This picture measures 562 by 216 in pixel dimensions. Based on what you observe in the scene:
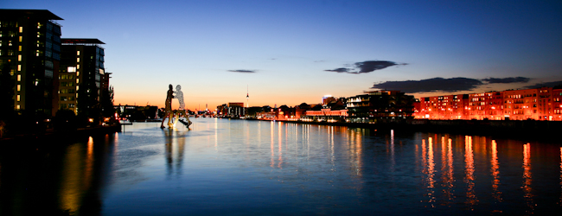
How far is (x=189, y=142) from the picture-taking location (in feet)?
198

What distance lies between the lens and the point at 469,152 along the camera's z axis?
4406 centimetres

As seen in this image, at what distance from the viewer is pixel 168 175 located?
25.4 m

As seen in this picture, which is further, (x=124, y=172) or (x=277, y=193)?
(x=124, y=172)

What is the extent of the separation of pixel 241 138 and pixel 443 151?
3913cm

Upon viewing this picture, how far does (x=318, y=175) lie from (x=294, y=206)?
9163mm

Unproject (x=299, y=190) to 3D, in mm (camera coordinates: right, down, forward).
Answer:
(1023, 4544, 20438)

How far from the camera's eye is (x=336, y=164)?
1272 inches

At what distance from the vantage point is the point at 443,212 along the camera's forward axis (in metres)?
15.7

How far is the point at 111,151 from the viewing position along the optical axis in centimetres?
4294

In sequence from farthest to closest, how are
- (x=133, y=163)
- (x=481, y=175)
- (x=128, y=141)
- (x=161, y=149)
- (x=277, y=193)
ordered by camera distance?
(x=128, y=141)
(x=161, y=149)
(x=133, y=163)
(x=481, y=175)
(x=277, y=193)

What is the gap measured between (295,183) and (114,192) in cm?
1012

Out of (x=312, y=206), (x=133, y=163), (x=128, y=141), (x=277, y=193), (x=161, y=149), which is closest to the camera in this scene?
(x=312, y=206)

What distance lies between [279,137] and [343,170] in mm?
49845

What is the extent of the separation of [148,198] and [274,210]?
6567 mm

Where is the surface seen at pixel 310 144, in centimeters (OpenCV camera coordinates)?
(460, 566, 5722)

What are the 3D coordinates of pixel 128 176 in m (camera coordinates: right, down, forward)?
(-10.22, 4.60, 24.86)

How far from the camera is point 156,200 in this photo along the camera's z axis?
17.7 metres

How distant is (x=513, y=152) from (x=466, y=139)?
87.0 feet

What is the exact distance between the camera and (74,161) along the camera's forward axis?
32.7 m

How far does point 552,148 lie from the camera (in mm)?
50594

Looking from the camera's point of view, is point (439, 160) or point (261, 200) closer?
point (261, 200)

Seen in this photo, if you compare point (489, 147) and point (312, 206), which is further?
point (489, 147)
